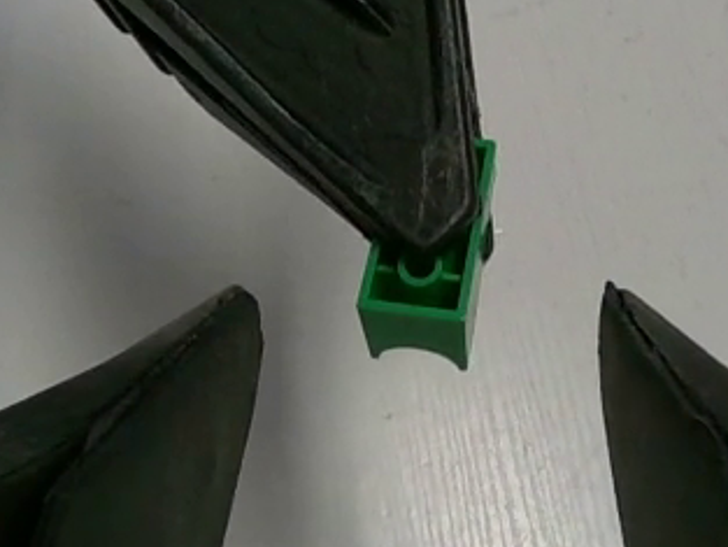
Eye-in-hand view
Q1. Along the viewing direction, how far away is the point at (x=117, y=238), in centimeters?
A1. It's 37.4cm away.

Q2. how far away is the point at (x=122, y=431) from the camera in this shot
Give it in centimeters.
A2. The depth is 9.4cm.

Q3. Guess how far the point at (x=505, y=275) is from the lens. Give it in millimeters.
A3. I'd estimate 367mm.

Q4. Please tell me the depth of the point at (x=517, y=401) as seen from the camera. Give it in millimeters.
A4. Around 343mm.

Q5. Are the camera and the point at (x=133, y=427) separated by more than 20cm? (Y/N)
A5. N.

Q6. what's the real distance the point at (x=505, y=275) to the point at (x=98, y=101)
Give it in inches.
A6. ~7.5in

